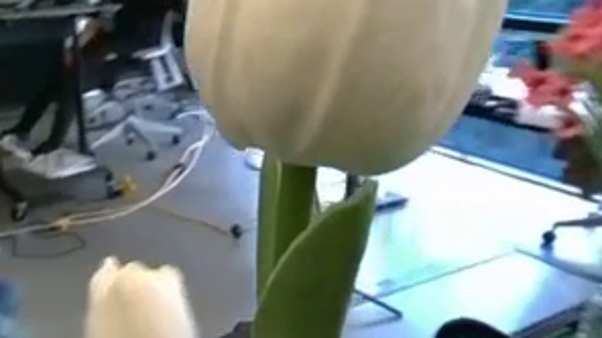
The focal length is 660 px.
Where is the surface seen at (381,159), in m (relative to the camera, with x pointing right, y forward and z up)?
(0.009, 0.082, 0.001)

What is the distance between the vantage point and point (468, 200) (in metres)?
3.66

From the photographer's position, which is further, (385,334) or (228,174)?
(228,174)

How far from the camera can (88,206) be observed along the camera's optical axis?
322.5 centimetres

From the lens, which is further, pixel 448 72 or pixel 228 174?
pixel 228 174

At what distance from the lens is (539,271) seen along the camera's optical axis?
2863 mm

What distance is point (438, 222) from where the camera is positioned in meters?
3.32

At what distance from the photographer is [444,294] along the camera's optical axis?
2.63 metres

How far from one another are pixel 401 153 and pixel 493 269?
2914 mm

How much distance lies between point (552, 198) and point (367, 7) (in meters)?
3.78

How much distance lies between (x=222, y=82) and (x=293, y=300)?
0.092 ft

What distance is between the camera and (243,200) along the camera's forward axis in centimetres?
342.9

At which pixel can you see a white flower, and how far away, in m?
(350, 11), 0.076 m

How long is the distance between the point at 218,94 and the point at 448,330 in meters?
0.69

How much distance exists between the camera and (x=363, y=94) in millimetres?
78

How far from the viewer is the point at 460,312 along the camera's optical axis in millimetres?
2501

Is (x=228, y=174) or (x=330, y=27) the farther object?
(x=228, y=174)

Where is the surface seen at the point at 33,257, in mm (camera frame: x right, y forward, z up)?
(-1145, 2678, -373)
